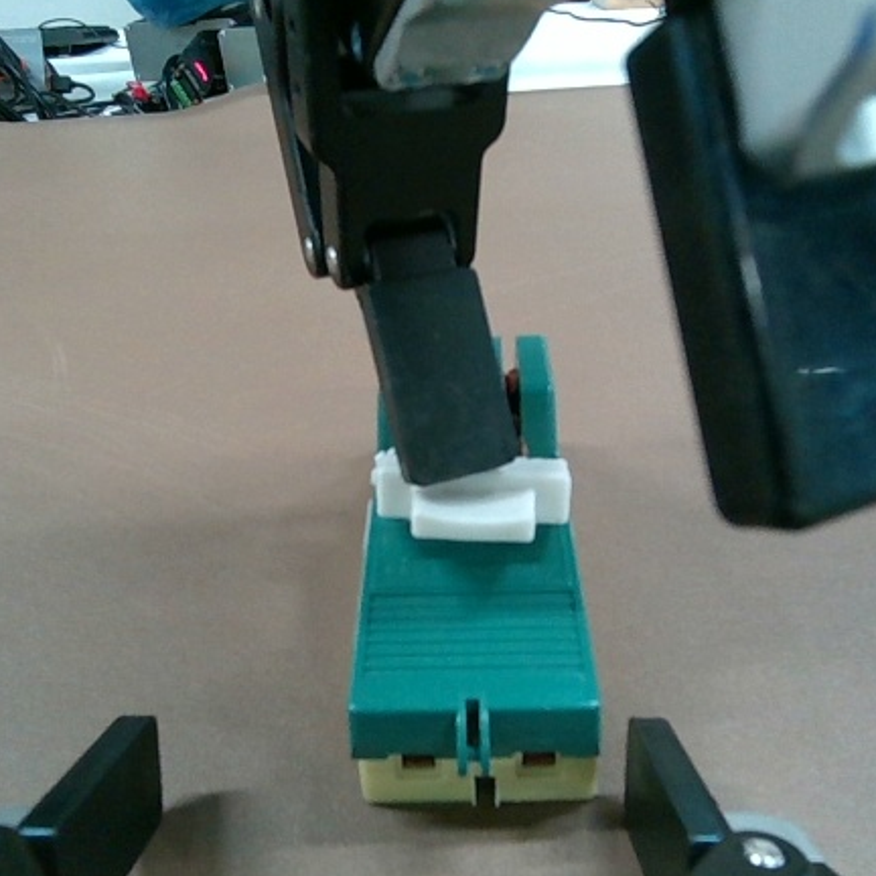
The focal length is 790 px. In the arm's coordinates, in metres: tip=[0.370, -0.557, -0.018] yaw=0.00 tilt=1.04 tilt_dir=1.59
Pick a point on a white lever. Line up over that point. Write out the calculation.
White lever: pixel (467, 505)
Going straight down, the gripper lands at: (390, 764)
Offset right in the picture ≈ 0.018 m
Offset up in the picture ≈ 0.022 m
Picture right, in the arm's axes = (cos(yaw), sin(yaw)) = (cos(0.00), sin(0.00)) = (1.000, 0.000)
Picture up, in the arm's axes = (-sin(yaw), cos(yaw)) = (0.000, 1.000)
Move = offset right × picture right + offset up × picture up = 0.018 × (1.000, 0.000) + 0.022 × (0.000, 1.000) = (0.018, 0.022) m
Target = tip + move = (0.370, -0.557) + (0.018, 0.022) = (0.388, -0.535) m
Length of the move = √(0.018² + 0.022²) = 0.028 m
Lined up before moving (within 0.02 m)? 0.028 ≥ 0.02, so no
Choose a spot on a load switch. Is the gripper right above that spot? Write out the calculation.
Load switch: pixel (477, 629)
Going straight down, the gripper lands at: (390, 764)
Offset right in the picture ≈ 0.019 m
Offset up in the picture ≈ 0.003 m
Picture right, in the arm's axes = (cos(yaw), sin(yaw)) = (cos(0.00), sin(0.00)) = (1.000, 0.000)
Picture up, in the arm's axes = (-sin(yaw), cos(yaw)) = (0.000, 1.000)
Move = offset right × picture right + offset up × picture up = 0.019 × (1.000, 0.000) + 0.003 × (0.000, 1.000) = (0.019, 0.003) m
Target = tip + move = (0.370, -0.557) + (0.019, 0.003) = (0.389, -0.554) m
Length of the move = √(0.019² + 0.003²) = 0.019 m
Lined up (within 0.02 m)? 0.019 < 0.02, so yes
